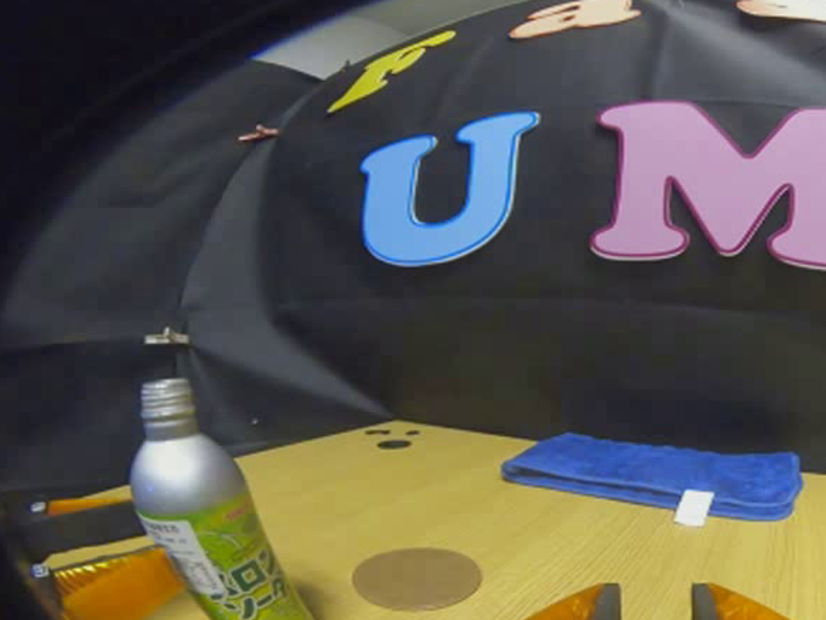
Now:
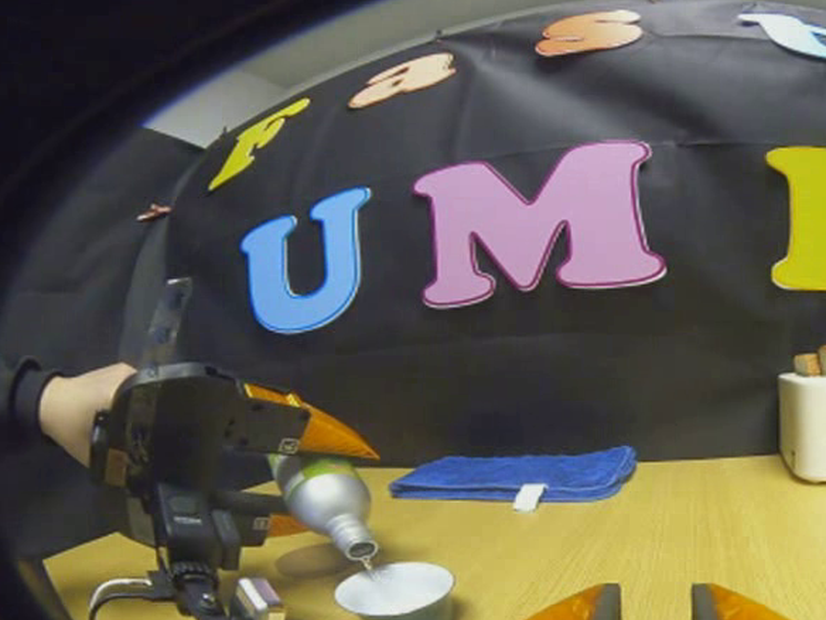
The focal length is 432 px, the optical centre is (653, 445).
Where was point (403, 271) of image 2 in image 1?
[569, 209]
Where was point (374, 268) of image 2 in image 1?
[530, 202]
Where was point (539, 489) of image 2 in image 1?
[706, 498]
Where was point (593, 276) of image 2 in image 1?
[811, 253]
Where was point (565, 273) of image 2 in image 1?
[778, 244]
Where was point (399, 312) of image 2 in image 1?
[554, 256]
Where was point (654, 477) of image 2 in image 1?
[824, 496]
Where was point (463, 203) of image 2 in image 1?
[662, 143]
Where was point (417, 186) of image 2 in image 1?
[604, 117]
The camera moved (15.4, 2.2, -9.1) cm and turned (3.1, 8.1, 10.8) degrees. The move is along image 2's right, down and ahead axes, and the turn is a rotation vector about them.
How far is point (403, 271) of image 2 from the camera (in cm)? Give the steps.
Match in image 1: (569, 209)
Lens distortion: too large to triangulate
Depth ≈ 52.0 cm
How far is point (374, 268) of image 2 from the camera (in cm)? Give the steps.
Match in image 1: (530, 202)
Lens distortion: too large to triangulate
Depth ≈ 51.2 cm
